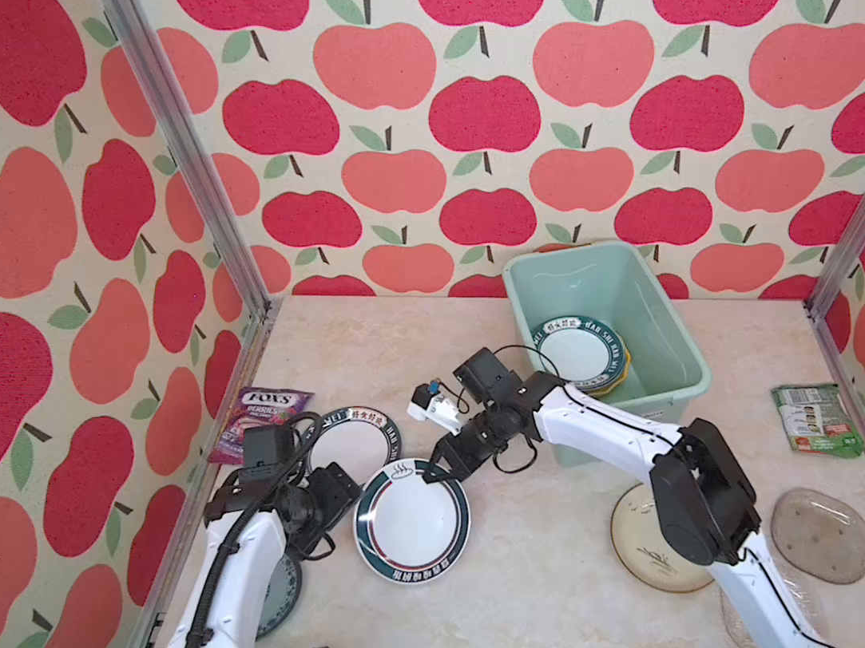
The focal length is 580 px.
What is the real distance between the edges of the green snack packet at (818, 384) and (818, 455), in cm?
13.7
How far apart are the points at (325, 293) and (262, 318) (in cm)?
14.7
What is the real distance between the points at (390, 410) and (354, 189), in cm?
40.9
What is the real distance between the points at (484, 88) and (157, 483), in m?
0.82
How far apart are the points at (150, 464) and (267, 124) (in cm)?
57.7
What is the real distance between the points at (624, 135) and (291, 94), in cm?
55.2
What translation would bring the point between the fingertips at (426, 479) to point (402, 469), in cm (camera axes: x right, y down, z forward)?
-3.8, -1.5, 0.0
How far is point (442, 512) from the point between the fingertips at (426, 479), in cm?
5.7
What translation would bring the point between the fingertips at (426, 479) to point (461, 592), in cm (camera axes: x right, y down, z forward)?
5.5, 15.9, -3.7
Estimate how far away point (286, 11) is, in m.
0.85
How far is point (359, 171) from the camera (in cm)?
104.0
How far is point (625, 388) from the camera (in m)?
1.09
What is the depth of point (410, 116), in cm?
97.9
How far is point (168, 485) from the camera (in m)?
0.95
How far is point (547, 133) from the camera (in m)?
1.00
